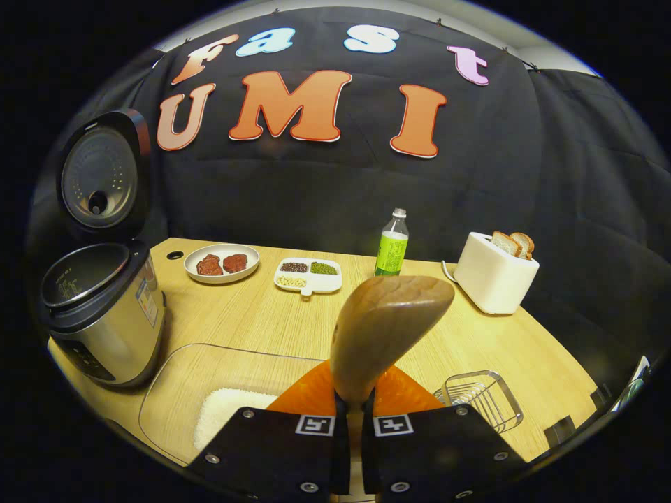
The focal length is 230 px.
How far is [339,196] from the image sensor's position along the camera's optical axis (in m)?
0.680

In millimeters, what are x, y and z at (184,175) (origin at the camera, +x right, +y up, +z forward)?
(-548, 309, 631)

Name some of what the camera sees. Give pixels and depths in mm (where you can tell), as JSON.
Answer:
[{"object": "wire holder", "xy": [480, 398]}, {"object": "dish", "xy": [308, 274], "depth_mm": 531}, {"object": "cooker", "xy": [103, 307]}, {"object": "clear tray", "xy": [183, 391]}, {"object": "spoon", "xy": [379, 336], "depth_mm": 68}, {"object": "toaster", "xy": [494, 276], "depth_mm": 391}]

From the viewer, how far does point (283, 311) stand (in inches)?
16.05

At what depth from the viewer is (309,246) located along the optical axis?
754 mm

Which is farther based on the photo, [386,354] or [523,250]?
[523,250]

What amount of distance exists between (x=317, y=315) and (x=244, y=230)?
48.0 cm

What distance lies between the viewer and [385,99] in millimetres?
537

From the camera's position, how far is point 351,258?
680mm

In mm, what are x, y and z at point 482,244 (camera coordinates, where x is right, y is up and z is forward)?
(354, 22, 460)

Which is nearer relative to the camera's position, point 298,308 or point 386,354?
point 386,354

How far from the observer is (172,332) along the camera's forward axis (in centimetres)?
29.8

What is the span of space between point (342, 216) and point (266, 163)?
312mm

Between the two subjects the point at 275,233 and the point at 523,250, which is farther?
the point at 275,233

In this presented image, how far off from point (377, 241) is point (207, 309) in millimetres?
559

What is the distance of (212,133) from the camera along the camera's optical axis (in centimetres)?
56.8

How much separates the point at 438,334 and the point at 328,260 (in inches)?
14.16

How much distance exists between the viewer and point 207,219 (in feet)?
2.322
